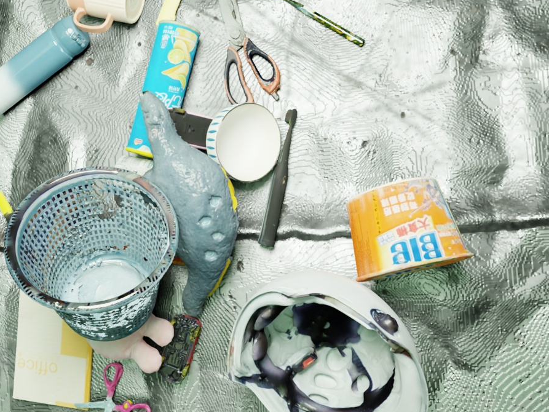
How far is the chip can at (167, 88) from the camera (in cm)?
89.3
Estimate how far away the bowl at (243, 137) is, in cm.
84.9
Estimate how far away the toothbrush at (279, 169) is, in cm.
86.1
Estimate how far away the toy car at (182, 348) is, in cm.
89.1
